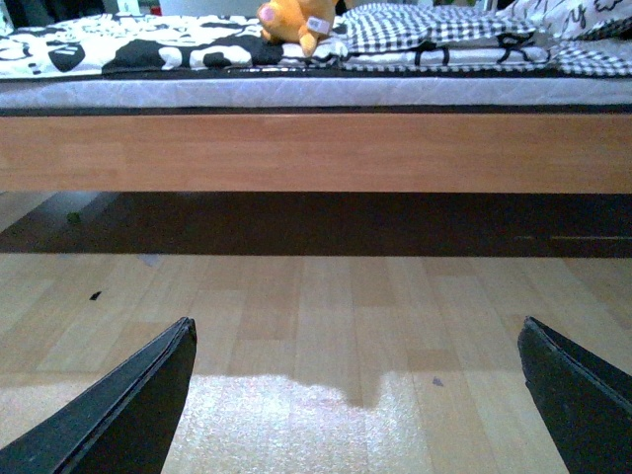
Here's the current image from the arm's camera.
**I'd like the distance from the camera to the spot at (566, 364).
(a) 8 centimeters
(b) 15 centimeters**
a

**What's the camera's distance to the spot at (94, 421)?
(a) 2 centimeters
(b) 1 centimeter
(c) 4 centimeters
(d) 7 centimeters**
d

**The spot at (577, 450) vs the spot at (30, 83): is the first one nearer the camera?
(a) No
(b) Yes**
b

**What is the distance between the camera and the spot at (136, 437)?
(a) 4 centimeters
(b) 8 centimeters
(c) 14 centimeters**
b

**Depth comparison between the spot at (523, 55) and the spot at (608, 412): which is farther?
(a) the spot at (523, 55)
(b) the spot at (608, 412)**
a

